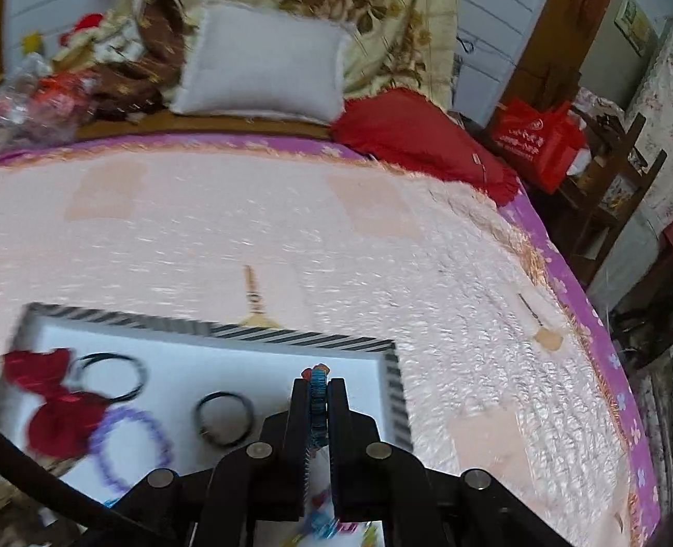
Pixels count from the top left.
Input: So how far away from us is the point at x=341, y=493 in this picture? In mm, please. Format: JSON
Output: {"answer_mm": 63}
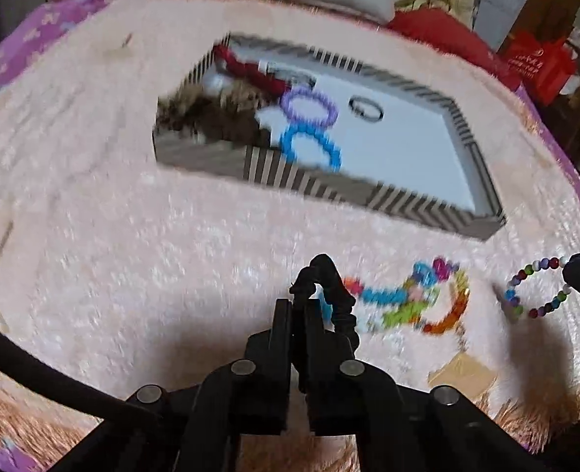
Input: So how far away from us is the point at x=369, y=207 in this picture? In mm, please. Format: JSON
Output: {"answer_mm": 253}
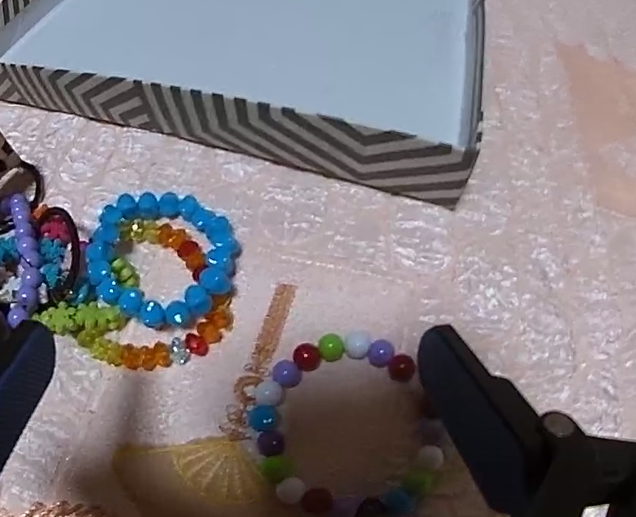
Input: So how far away from us is the point at x=73, y=181 in this picture? In mm, please. Format: JSON
Output: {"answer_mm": 198}
